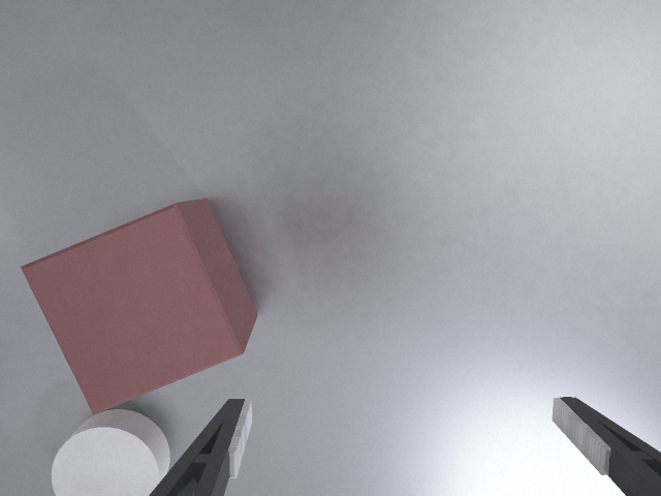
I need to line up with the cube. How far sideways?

About 74 mm left.

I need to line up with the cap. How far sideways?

About 102 mm left.

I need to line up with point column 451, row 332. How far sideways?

About 37 mm right.

